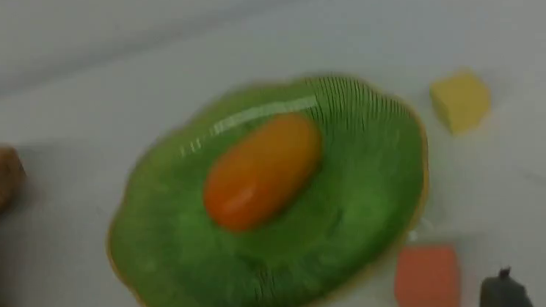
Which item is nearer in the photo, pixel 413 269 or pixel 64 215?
pixel 413 269

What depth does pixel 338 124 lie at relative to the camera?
0.555 metres

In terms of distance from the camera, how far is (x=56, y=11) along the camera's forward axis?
2.504 ft

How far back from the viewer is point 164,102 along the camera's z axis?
0.703 m

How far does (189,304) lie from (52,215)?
0.727 ft

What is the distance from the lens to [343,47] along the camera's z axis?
66.4 cm

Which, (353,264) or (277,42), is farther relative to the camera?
(277,42)

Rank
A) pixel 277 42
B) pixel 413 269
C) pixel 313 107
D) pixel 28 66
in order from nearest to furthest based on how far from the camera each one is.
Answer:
1. pixel 413 269
2. pixel 313 107
3. pixel 277 42
4. pixel 28 66

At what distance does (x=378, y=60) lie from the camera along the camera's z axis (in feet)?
2.069

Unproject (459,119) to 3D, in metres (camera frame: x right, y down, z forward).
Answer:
(0.144, -0.027, 0.506)

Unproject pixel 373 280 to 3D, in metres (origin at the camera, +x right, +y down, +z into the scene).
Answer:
(0.069, 0.088, 0.455)

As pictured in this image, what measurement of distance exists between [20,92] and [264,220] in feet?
1.502

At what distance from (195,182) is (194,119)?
0.066 meters

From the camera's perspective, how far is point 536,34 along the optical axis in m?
0.577

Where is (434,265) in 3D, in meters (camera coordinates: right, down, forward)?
(0.100, 0.070, 0.406)

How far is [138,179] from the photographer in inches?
22.26

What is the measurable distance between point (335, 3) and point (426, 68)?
0.173 metres

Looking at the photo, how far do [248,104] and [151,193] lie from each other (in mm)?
116

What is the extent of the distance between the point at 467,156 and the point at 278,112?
16.9 cm

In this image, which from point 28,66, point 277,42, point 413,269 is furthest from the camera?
point 28,66

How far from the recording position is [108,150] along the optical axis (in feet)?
2.216

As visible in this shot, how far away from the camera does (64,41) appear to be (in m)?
0.793
